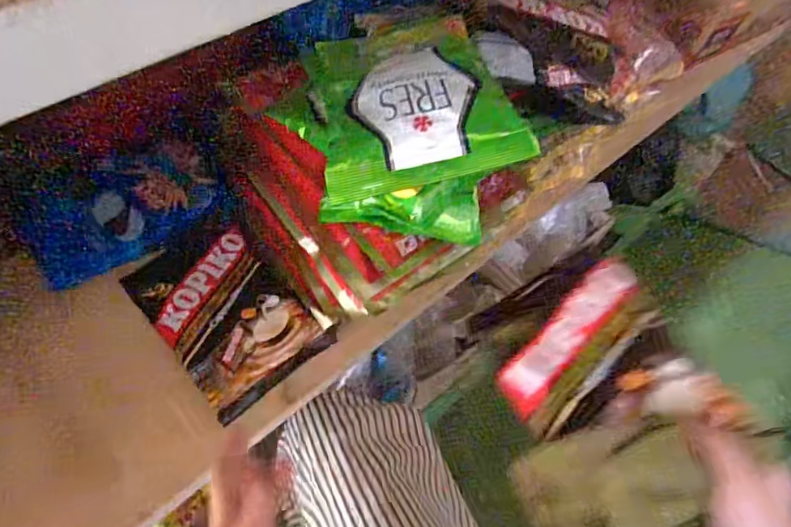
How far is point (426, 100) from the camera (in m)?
0.354
